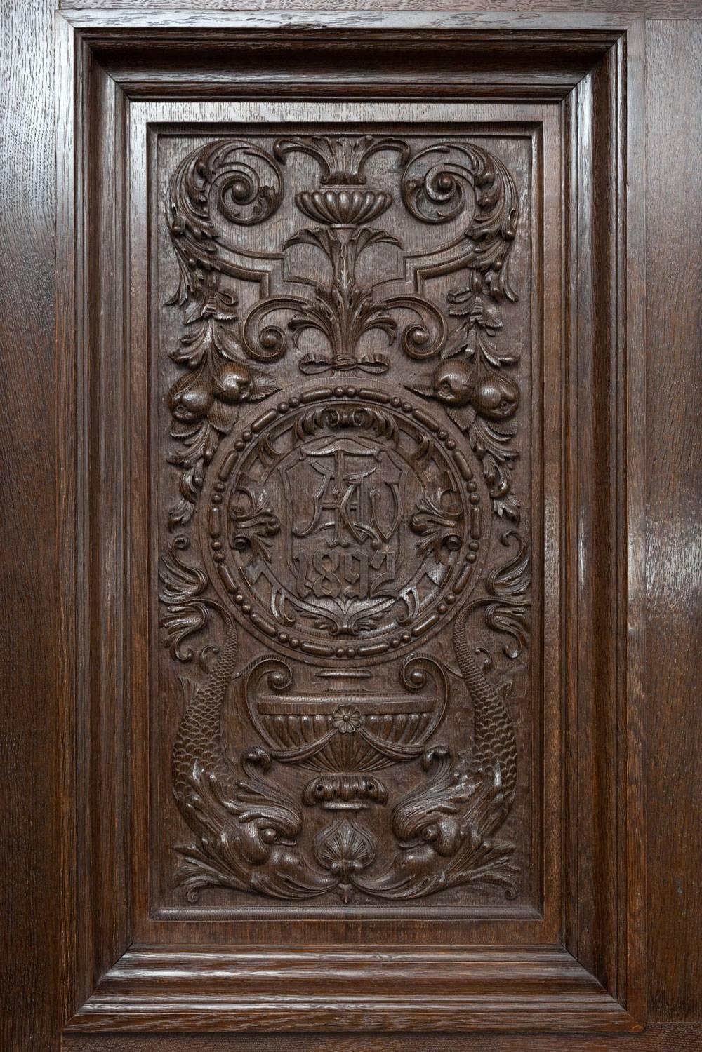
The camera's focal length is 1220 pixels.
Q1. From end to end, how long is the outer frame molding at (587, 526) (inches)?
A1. At full length, the outer frame molding at (587, 526) measures close to 27.6 inches.

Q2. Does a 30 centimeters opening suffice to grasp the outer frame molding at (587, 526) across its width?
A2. no

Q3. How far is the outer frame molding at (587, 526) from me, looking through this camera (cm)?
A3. The camera sees the outer frame molding at (587, 526) at a depth of 86.1 centimeters.

